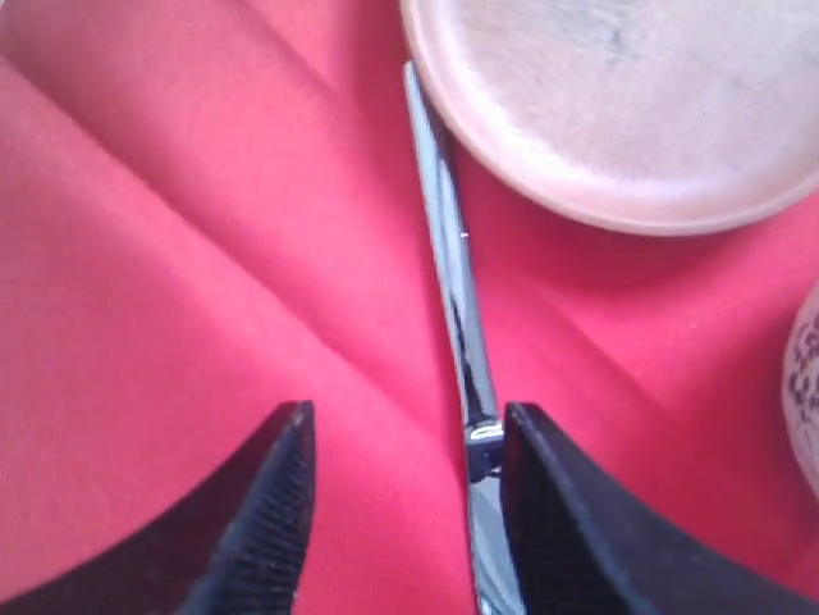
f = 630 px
Operator: Measure the sideways offset of the cloth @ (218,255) from the jaws. [mm] Roughly is fine. Say it as you would aloud.
Robot: Left fifty-six millimetres.
Operator: In this picture, the tan egg @ (800,377) is left of the gripper or right?
Robot: Right.
Operator: Depth reading at the cloth? [mm] Roughly is fine. Say it as you would aloud.
Robot: One hundred eighty-one millimetres.
Operator: As seen by the hand camera, should the hand move up or down to line up on the cloth?
Robot: Up.
Operator: How much more must the gripper move forward for its fingers to be level with the tan egg @ (800,377)? [mm] Roughly is fine. Say it as you would aloud.
Robot: Thirty-nine millimetres.
